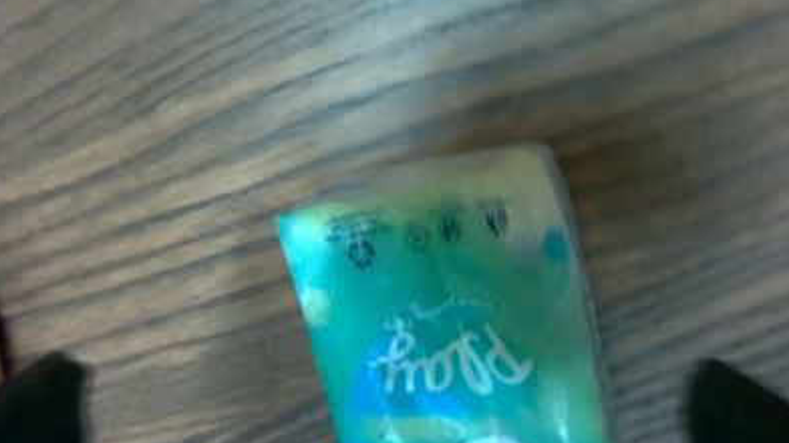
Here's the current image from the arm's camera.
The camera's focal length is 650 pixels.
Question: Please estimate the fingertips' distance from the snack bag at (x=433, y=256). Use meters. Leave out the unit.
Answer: 0.022

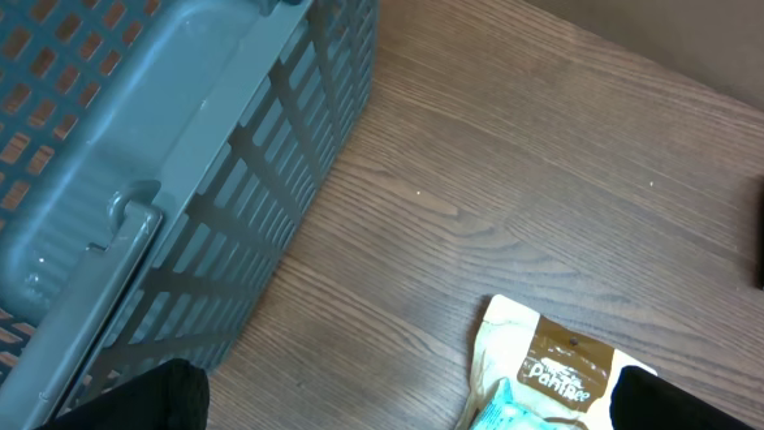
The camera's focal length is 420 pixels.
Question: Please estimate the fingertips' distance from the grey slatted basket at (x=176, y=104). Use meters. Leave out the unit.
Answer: 0.430

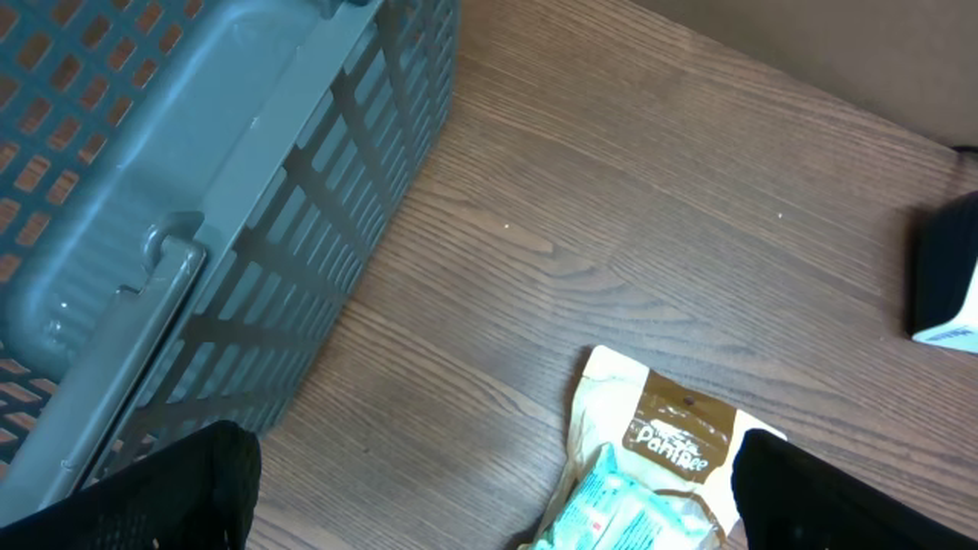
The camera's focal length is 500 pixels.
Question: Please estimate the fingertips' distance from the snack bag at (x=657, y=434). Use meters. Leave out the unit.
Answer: 0.293

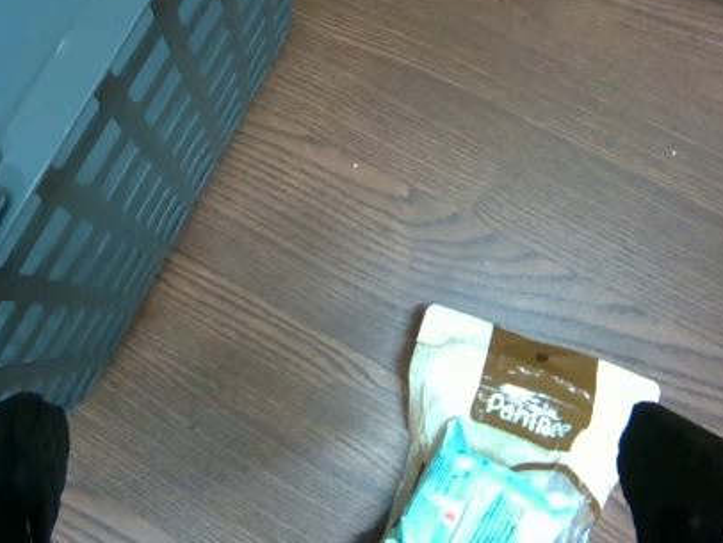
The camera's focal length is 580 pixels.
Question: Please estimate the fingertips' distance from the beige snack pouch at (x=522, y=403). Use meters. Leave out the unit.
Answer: 0.294

